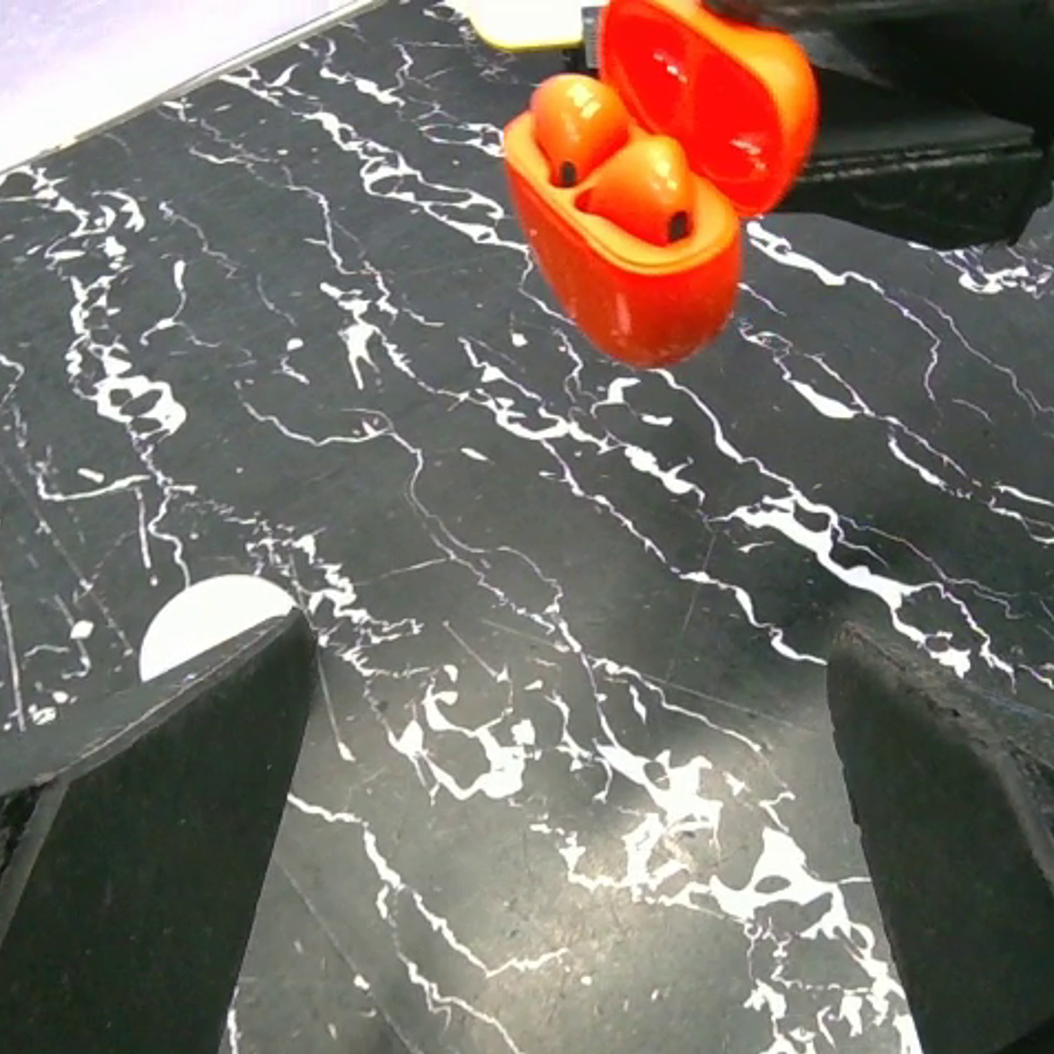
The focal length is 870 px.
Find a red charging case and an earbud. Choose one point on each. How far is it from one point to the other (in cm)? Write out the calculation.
Red charging case: at (721, 87), depth ≈ 12.0 cm
Earbud: at (580, 111), depth ≈ 12.8 cm
Difference across the image ≈ 2.0 cm
Depth difference = 12.8 − 12.0 = 0.8 cm
Distance = √(difference across the image² + depth difference²) = √(2.0² + 0.8²) = 2.2 cm
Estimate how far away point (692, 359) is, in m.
0.342
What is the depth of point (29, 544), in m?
0.299
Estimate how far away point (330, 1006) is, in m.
0.222
